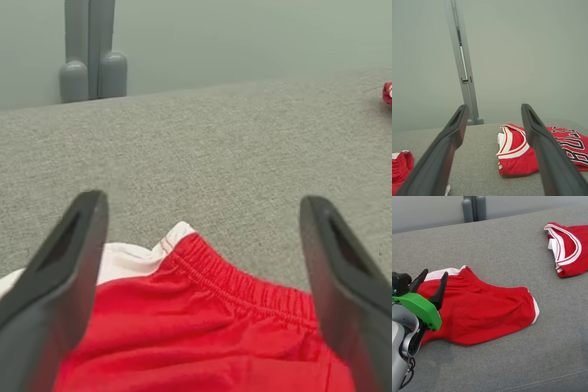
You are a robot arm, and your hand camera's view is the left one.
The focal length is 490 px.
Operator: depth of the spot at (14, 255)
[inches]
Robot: 9.1 inches
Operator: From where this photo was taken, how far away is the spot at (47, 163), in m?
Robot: 0.279 meters
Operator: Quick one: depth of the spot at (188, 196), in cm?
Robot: 28.0 centimeters
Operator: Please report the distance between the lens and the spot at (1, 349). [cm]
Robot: 7.0 centimeters
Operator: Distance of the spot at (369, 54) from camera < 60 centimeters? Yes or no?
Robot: no
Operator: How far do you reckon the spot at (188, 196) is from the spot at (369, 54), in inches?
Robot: 28.4 inches
